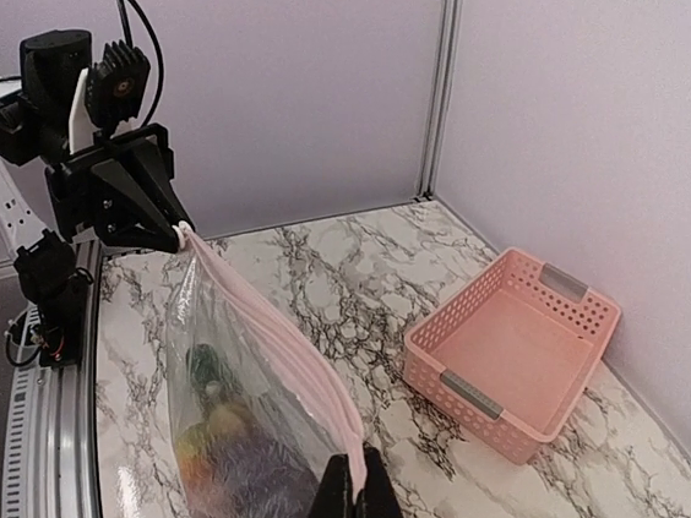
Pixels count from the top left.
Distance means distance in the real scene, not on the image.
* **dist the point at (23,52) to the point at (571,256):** 75.2 centimeters
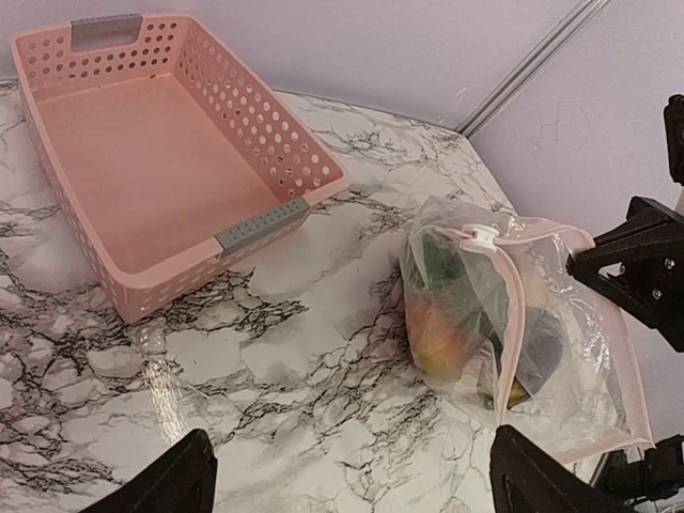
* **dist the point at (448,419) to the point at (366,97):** 51.8 centimeters
